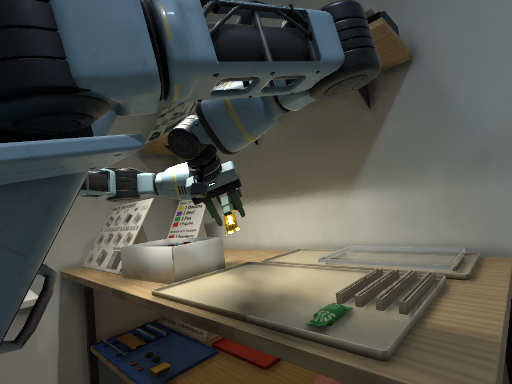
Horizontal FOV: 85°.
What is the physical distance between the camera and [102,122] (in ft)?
1.123

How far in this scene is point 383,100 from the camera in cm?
86.9

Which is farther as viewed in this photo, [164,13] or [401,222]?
[401,222]

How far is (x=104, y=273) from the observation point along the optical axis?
1.044m

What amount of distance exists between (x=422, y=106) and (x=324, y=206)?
43.4 centimetres

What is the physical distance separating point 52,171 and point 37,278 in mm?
1268

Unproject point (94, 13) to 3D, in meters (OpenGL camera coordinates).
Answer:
(-0.118, 0.130, -0.204)

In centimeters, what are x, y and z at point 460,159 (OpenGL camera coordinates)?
(53.9, 8.6, -73.8)

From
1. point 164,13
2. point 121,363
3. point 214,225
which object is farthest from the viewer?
point 214,225

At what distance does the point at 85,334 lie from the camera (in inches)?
50.66

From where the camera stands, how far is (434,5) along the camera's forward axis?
2.524 ft

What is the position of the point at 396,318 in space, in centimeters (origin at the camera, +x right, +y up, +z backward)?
(19.7, -17.7, -39.2)

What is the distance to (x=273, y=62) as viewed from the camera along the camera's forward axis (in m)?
0.282

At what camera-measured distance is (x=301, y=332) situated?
0.368 metres

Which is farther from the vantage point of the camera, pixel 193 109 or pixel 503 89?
pixel 193 109

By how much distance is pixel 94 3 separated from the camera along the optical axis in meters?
0.204

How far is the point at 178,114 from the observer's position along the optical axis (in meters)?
1.413

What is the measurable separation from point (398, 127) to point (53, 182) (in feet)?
2.827

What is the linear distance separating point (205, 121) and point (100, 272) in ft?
2.978

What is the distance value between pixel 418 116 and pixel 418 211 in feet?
0.896

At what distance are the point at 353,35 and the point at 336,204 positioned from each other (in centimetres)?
71.4

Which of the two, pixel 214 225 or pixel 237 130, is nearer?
pixel 237 130

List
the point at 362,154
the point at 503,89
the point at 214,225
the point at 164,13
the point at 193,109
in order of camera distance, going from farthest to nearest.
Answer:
the point at 214,225 → the point at 193,109 → the point at 362,154 → the point at 503,89 → the point at 164,13
